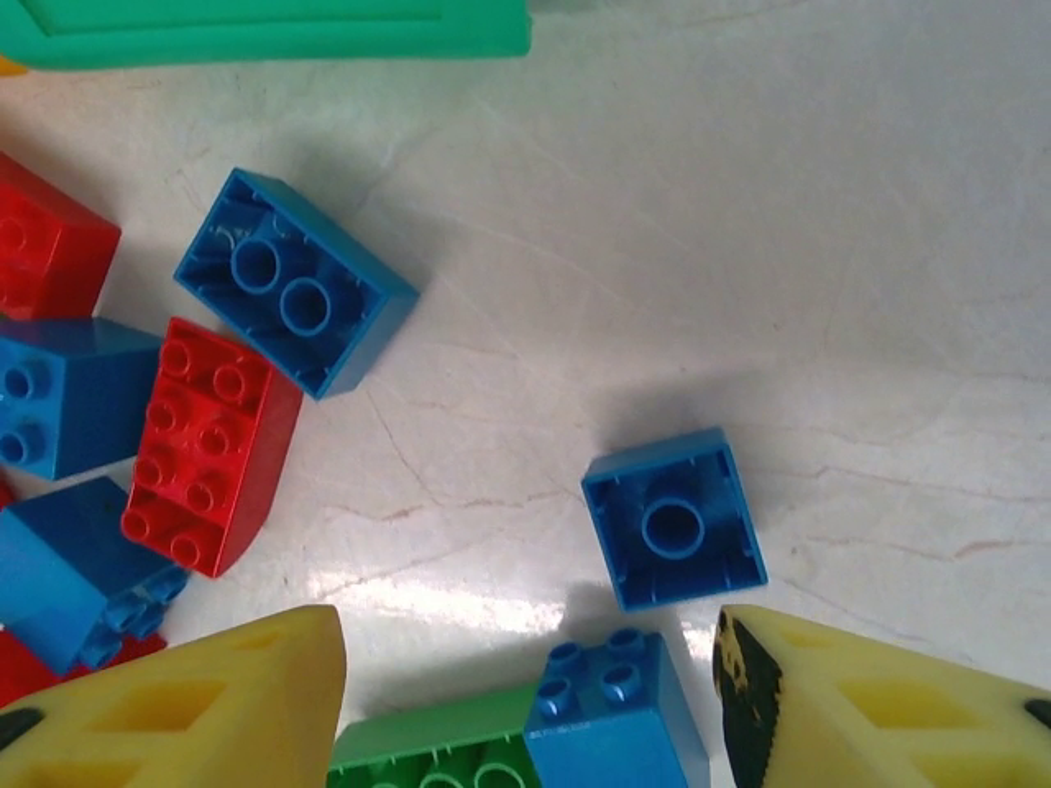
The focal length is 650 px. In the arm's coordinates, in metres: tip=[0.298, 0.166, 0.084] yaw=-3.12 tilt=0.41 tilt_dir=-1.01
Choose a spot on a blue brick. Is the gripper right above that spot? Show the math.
Blue brick: at (674, 521)
Spot straight below the gripper: (588, 502)
Gap right in the picture ≈ 0.021 m
Gap up in the picture ≈ 0.001 m
Picture right, in the arm's axes = (cos(yaw), sin(yaw)) = (cos(-3.12), sin(-3.12)) = (-1.000, -0.022)
Picture up, in the arm's axes = (-sin(yaw), cos(yaw)) = (0.022, -1.000)
Move = gap right · picture right + gap up · picture up = 0.021 · (-1.000, -0.022) + 0.001 · (0.022, -1.000) = (-0.021, -0.001) m
Target = tip + move = (0.298, 0.166) + (-0.021, -0.001) = (0.277, 0.165) m
Distance to move = √((-0.021)² + (-0.001)²) = 0.021 m
Lined up (within 0.02 m)? 0.021 ≥ 0.02, so no
